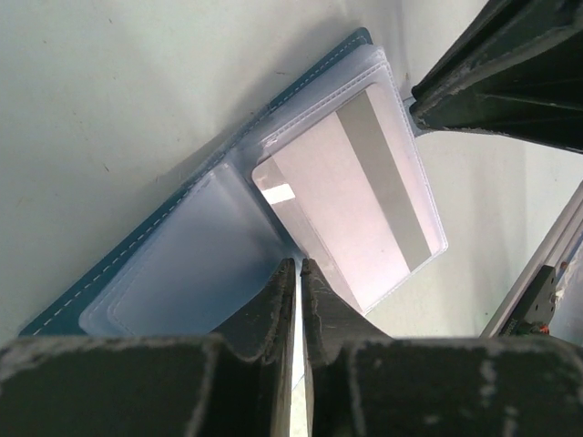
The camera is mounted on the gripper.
### How far does the camera sit from the surface at (414, 172)?
0.153 meters

### whats closer to the camera the surface at (423, 172) or the surface at (221, 265)
The surface at (221, 265)

### The surface at (216, 301) from the surface at (414, 172), distance?
0.090 meters

### Checking: how far is the surface at (343, 157) from my camera right now?
0.137 meters

### distance from camera to the surface at (216, 301)?
0.135 meters

### What distance separates the surface at (207, 102) from the camera?
0.123 meters

